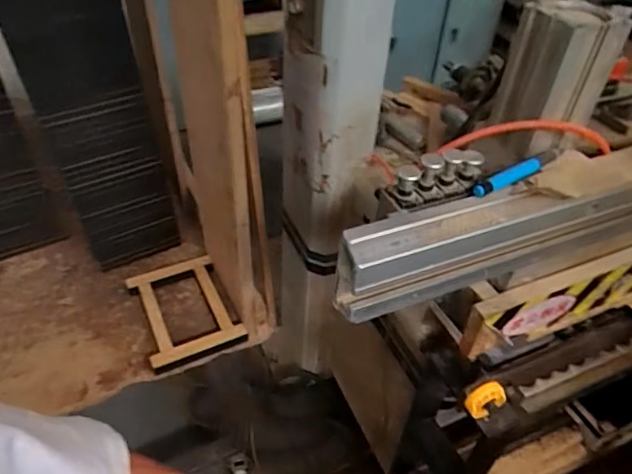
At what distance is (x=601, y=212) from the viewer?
0.47m

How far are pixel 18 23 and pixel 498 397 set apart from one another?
1057mm

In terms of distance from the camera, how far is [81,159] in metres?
1.02

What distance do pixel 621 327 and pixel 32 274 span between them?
1195mm

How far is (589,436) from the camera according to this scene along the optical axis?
101.5cm

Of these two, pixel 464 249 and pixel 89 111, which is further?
pixel 89 111

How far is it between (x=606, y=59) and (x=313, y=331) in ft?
4.36

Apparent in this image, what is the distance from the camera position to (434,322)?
2.453 ft

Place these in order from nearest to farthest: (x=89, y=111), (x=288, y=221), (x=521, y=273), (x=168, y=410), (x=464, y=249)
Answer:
(x=464, y=249)
(x=521, y=273)
(x=89, y=111)
(x=288, y=221)
(x=168, y=410)

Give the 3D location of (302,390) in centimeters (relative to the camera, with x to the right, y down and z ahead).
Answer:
(-4.7, 53.9, 171.2)

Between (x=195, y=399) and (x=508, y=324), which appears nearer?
(x=508, y=324)

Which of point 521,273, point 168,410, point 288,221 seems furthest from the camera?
point 168,410

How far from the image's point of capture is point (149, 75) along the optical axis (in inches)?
46.16

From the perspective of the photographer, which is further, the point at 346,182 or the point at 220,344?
the point at 346,182

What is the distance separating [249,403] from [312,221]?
2.602ft

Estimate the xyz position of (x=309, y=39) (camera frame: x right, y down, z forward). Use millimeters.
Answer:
(-14, -398, 984)

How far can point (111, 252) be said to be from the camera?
1190mm

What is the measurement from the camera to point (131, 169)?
1.03 meters

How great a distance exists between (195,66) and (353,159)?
15.44 inches

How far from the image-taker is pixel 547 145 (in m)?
0.46

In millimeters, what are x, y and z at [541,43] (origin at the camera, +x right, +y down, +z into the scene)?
(193, -166, 419)

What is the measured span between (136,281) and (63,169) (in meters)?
0.29

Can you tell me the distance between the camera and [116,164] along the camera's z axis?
3.348 ft
